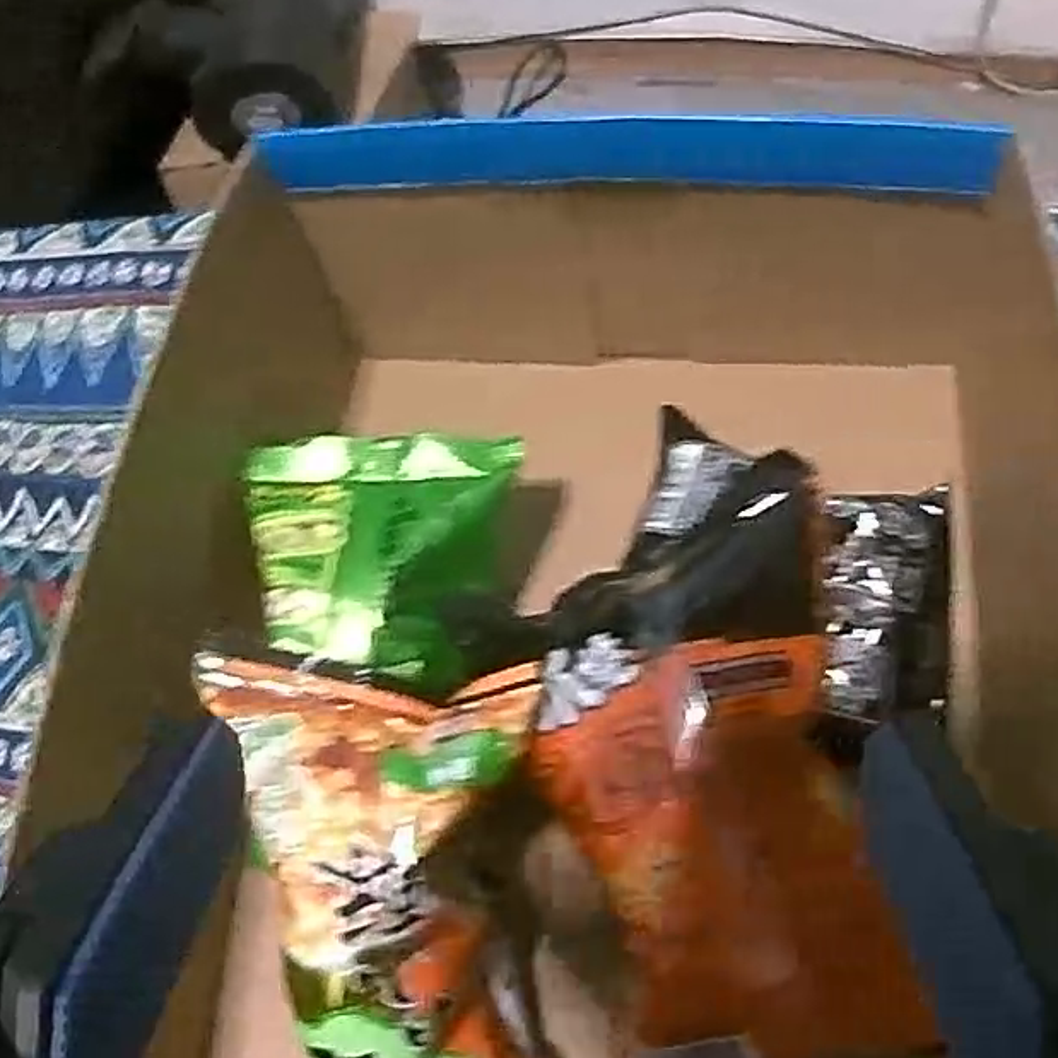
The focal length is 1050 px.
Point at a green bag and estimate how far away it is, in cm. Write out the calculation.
Position in the image: (375, 552)
Endpoints: (253, 552), (504, 569)
Apparent size = √((504 - 253)² + (569 - 552)²) = 252 px
Physical size ≈ 7.1 cm
Depth = focal length × physical size / apparent size = 1050 × 7.1 / 252 = 29.6 cm
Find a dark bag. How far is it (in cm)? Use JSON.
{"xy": [879, 595], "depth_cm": 28.2}
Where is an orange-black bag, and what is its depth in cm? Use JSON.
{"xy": [725, 834], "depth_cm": 21.0}
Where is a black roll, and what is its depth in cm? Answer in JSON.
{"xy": [281, 31], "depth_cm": 77.5}
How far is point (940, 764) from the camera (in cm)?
9.7
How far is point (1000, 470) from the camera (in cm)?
27.9
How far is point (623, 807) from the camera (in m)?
0.218
